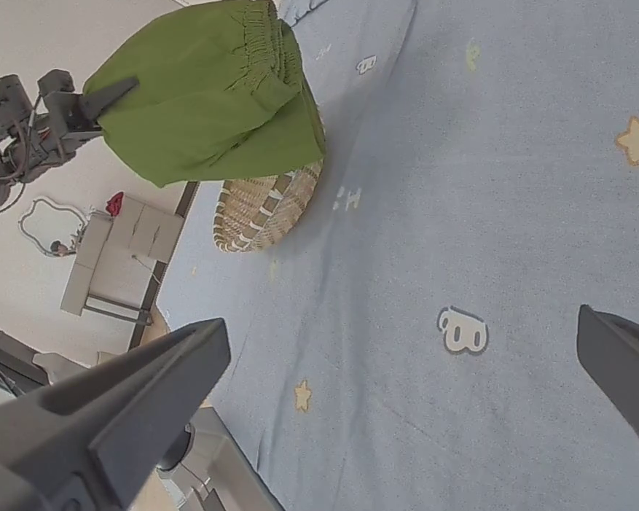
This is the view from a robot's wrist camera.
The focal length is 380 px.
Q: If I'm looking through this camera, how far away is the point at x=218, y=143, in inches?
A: 15.7 in.
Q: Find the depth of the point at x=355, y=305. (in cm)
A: 42.1 cm.
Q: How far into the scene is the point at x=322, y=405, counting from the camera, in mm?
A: 423 mm.
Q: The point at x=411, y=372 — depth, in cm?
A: 33.5 cm.
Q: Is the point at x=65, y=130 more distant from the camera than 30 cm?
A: Yes.
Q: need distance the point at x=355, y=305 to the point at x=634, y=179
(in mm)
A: 297 mm.
